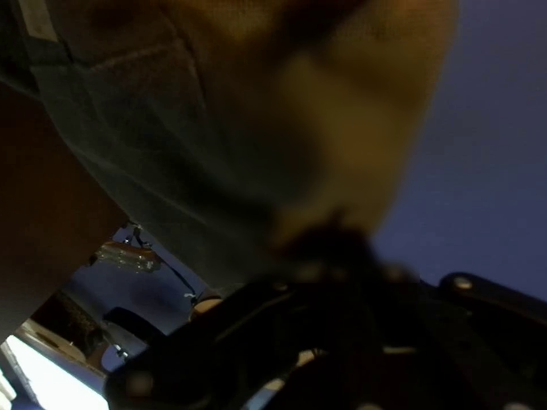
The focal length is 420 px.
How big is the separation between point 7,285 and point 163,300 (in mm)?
641

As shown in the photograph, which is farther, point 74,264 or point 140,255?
point 140,255

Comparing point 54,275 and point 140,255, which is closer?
point 54,275

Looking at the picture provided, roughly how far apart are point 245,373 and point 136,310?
1.100 metres

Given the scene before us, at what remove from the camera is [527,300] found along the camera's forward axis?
0.370ft

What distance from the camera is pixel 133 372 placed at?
0.086 metres

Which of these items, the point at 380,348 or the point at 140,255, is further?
the point at 140,255

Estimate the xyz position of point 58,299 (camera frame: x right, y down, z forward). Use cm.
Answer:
(-73.5, 32.5, 141.7)

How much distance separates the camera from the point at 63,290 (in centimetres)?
139.9

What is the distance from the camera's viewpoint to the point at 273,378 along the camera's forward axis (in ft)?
0.383

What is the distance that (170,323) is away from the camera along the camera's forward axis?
1025 millimetres

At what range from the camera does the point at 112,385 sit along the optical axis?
0.266ft

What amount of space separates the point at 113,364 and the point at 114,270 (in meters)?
0.545

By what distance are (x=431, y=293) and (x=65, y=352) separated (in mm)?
1639

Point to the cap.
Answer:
(171,113)

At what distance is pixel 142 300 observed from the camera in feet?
3.445

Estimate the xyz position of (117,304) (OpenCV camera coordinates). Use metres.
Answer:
(-0.447, 0.287, 1.189)

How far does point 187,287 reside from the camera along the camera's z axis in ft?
2.832
